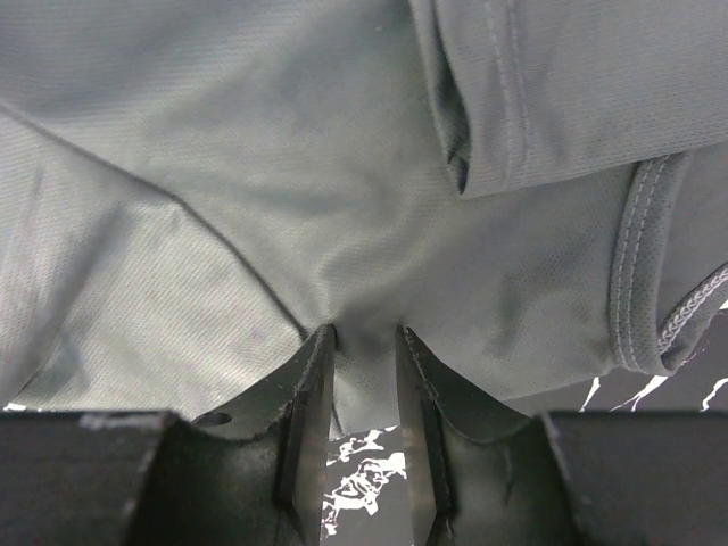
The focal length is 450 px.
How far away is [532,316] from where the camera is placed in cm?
15.2

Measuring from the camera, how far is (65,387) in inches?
7.06

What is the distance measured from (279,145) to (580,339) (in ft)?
0.39

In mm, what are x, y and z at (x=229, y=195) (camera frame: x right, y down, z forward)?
(-43, -26, 138)

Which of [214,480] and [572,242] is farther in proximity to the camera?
[572,242]

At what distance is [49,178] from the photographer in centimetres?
13.8

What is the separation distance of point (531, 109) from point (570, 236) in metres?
0.04

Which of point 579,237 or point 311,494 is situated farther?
point 579,237

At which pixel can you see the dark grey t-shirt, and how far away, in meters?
[229,171], 0.135 meters

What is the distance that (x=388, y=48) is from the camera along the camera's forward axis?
0.12m

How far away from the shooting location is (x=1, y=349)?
5.62 inches

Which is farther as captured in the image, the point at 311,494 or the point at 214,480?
the point at 311,494

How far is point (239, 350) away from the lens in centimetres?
16.5

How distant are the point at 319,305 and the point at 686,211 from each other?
11.8 cm

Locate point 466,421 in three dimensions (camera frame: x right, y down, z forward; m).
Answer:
(0.016, 0.023, 0.072)

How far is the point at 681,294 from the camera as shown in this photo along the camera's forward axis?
14.4 cm

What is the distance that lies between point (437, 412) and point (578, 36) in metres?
0.10

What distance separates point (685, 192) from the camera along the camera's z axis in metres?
0.13
